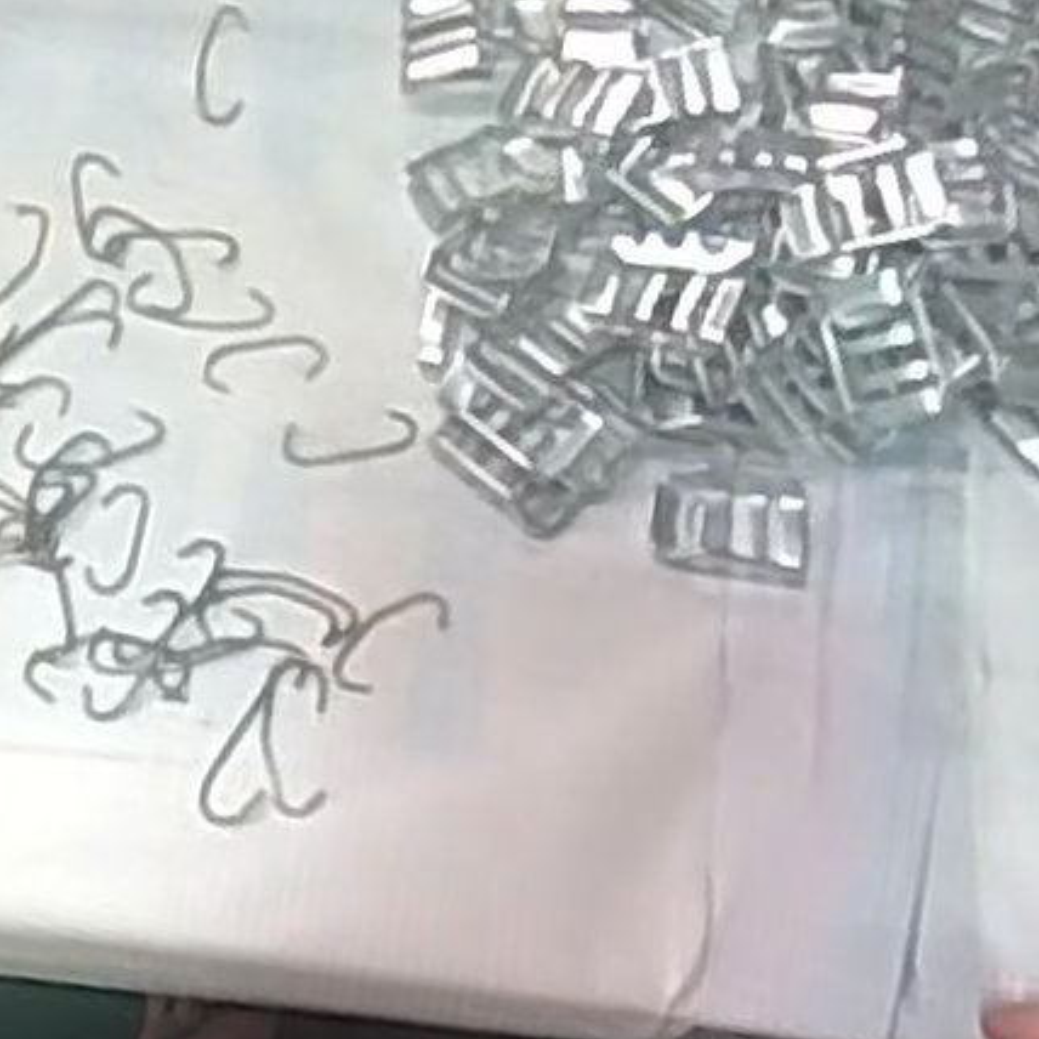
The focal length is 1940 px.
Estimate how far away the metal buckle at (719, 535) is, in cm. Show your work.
Edge pixels: (650, 530), (809, 540)
True size ≈ 3.9 cm
Apparent size = sqrt((809 - 650)^2 + (540 - 530)^2) = 159 px
Distance = focal length * true size / apparent size = 1940 * 3.9 / 159 = 47.6 cm
